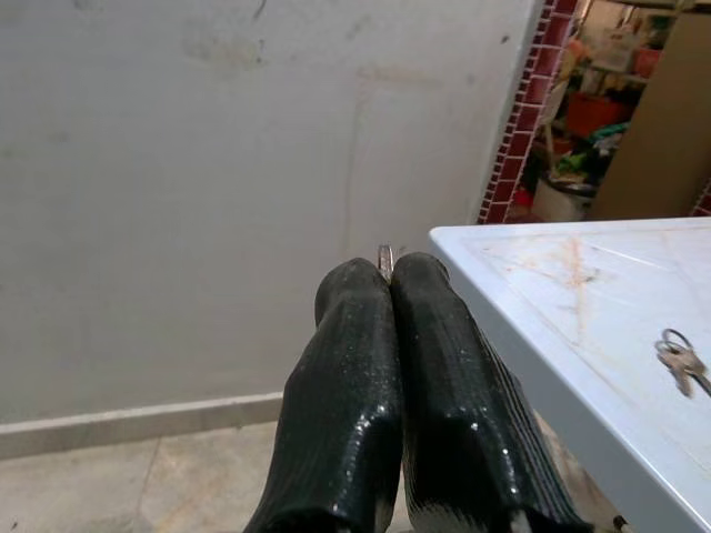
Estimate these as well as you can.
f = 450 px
Estimate the true distance between pixel (82, 345) and pixel (419, 74). Measure in cm.
=> 84.2 cm
Please compute the straight-line distance between pixel (84, 365) and pixel (511, 309). Measure in cm.
=> 89.5 cm
Distance between pixel (39, 402) and pixel (63, 456) please
Measure in cm.
=> 14.6 cm
What's the depth of pixel (419, 74) in this frame in cm?
=> 82.5 cm
Looking at this photo, what's the depth of pixel (63, 456) in cm?
=> 99.7 cm
In this picture, how far from the camera is pixel (511, 309) in cm?
=> 39.3 cm
Relative to the camera, is pixel (289, 52) farther off than pixel (39, 402)? (Y/N)
=> N
